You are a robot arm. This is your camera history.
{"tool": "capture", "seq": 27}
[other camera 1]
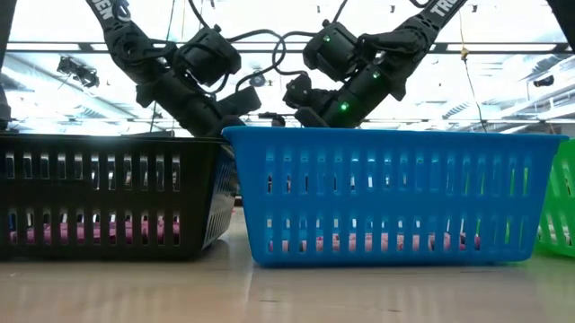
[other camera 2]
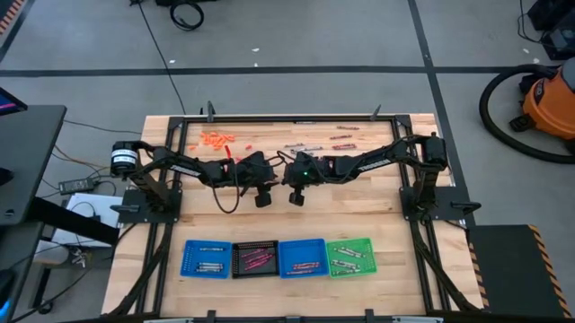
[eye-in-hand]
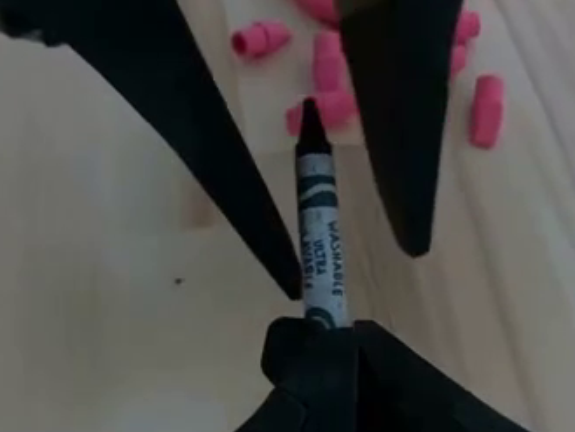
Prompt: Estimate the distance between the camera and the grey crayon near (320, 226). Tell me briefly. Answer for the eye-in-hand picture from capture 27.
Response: Roughly 0.110 metres.

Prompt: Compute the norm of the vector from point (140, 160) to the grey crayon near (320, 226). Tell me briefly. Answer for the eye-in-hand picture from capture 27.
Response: I get 0.105 metres.

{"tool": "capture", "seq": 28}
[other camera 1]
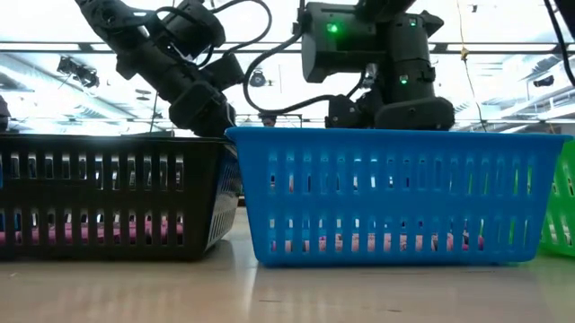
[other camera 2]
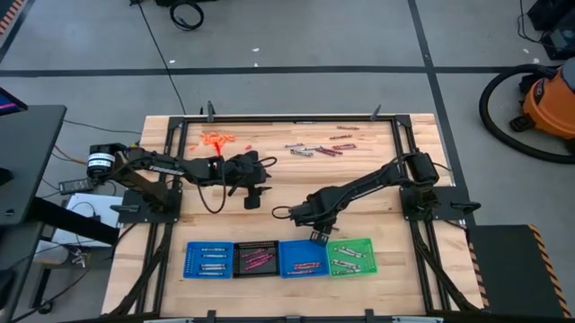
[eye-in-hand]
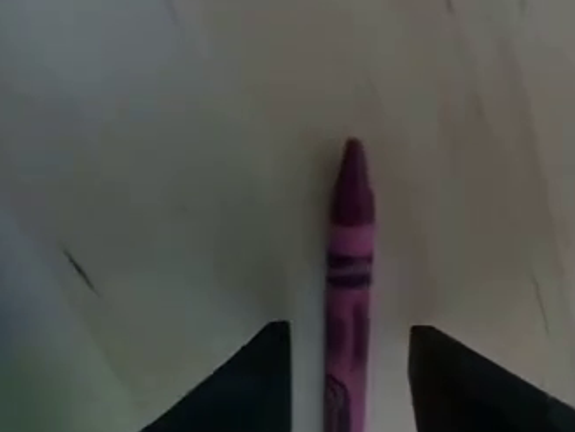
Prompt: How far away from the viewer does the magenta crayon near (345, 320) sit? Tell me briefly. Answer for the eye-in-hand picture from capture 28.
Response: Close to 0.107 metres.

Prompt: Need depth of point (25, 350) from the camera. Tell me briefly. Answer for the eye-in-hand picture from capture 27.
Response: Around 0.163 metres.

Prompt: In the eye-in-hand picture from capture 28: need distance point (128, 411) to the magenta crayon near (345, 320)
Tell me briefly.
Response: Just about 0.051 metres.

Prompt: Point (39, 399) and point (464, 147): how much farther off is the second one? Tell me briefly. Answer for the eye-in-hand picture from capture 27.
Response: Looks like 0.047 metres.

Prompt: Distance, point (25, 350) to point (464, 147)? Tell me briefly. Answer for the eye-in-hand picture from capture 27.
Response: approx 0.157 metres

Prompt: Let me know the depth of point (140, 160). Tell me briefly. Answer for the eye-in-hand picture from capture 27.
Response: It's 0.197 metres away.

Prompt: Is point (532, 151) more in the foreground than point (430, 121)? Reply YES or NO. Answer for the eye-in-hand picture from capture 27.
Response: NO

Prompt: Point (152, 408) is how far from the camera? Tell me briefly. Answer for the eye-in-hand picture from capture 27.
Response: Maybe 0.156 metres.

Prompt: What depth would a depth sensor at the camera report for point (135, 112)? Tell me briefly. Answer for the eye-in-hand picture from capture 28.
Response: Looks like 0.097 metres.

